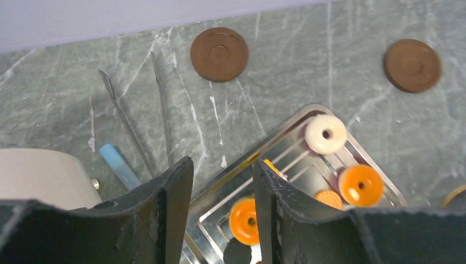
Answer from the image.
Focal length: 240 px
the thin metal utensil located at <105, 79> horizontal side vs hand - left
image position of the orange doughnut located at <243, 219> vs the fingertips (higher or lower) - lower
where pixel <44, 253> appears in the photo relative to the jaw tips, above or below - below
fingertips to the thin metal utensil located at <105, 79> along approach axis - 27 cm
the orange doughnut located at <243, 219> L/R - right
